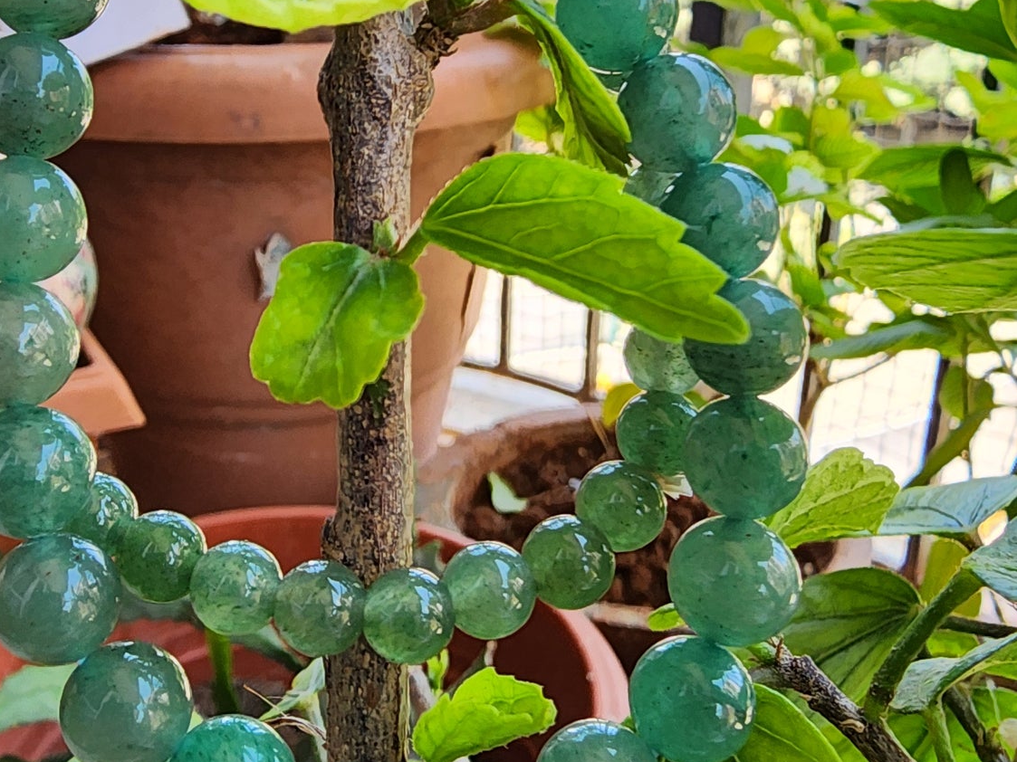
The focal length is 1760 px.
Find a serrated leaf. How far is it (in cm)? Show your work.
Position in the image: (581, 245)
Edge pixels: (448, 185), (746, 328)
Apparent size = √((746 - 448)² + (328 - 185)²) = 331 px
Actual size ≈ 2.2 cm
Distance from the camera = focal length × actual size / apparent size = 1760 × 2.2 / 331 = 11.7 cm
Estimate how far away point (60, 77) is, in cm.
13.4
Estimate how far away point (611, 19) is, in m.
0.133
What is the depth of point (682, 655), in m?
0.135
